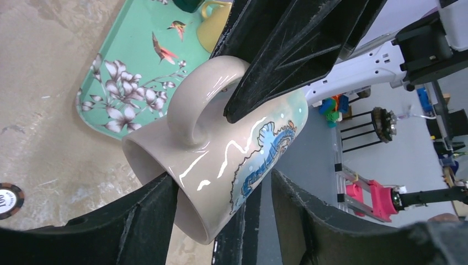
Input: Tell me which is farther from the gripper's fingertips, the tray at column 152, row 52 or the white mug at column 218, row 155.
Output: tray
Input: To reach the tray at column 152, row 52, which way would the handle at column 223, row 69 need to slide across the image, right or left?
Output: left
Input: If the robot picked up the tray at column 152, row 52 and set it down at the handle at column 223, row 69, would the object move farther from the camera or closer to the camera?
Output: closer
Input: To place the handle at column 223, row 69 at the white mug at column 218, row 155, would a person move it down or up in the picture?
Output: down
